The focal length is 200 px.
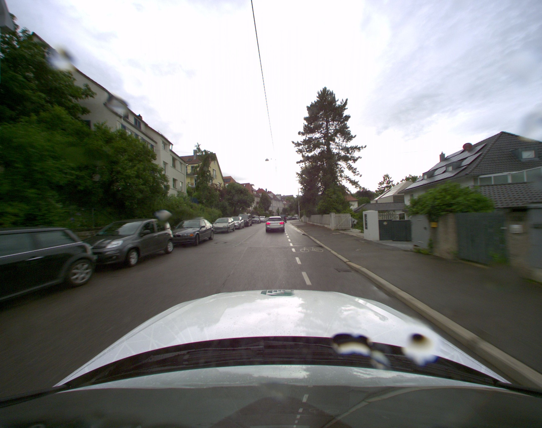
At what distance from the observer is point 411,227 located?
7.11 metres

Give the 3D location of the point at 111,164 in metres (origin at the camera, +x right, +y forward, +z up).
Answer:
(-9.36, 11.66, 2.71)

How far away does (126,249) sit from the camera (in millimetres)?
6359

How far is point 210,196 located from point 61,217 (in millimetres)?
24548

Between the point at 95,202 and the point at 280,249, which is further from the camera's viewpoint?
the point at 95,202

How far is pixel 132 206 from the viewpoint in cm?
1296

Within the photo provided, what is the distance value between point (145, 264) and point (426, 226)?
30.4 ft

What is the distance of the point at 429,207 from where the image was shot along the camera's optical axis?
20.1 feet

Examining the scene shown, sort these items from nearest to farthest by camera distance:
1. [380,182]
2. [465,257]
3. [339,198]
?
[465,257]
[339,198]
[380,182]

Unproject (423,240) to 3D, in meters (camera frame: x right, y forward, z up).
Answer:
(4.83, 6.57, -0.89)

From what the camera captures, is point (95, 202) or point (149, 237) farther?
point (95, 202)

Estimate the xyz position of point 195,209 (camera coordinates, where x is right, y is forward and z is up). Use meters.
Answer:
(-9.68, 24.89, 0.45)

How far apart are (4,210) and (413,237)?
12.9 m

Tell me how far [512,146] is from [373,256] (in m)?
25.1

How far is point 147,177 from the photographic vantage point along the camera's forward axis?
12.6m

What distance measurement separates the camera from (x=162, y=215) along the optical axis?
14.7 meters

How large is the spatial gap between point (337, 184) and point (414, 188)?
12901 mm

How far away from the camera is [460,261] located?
5337 millimetres

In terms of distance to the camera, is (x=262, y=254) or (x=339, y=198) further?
(x=339, y=198)

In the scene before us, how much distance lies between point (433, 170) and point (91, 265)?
37.8 meters

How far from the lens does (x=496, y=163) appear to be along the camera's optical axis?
1893cm

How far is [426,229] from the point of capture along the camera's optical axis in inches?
251

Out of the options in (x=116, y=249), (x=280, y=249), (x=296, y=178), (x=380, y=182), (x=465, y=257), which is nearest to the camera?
(x=465, y=257)
